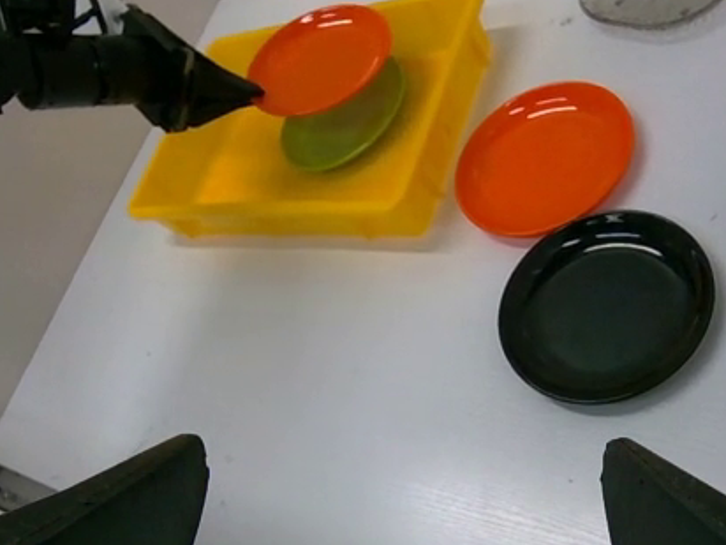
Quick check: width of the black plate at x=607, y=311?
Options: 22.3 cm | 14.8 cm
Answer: 14.8 cm
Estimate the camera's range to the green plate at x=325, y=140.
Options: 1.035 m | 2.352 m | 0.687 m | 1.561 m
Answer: 0.687 m
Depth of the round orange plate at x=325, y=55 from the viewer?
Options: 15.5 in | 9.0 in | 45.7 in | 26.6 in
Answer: 26.6 in
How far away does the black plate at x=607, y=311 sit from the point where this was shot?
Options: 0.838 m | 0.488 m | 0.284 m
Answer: 0.488 m
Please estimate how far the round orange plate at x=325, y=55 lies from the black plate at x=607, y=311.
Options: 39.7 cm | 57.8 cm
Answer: 39.7 cm
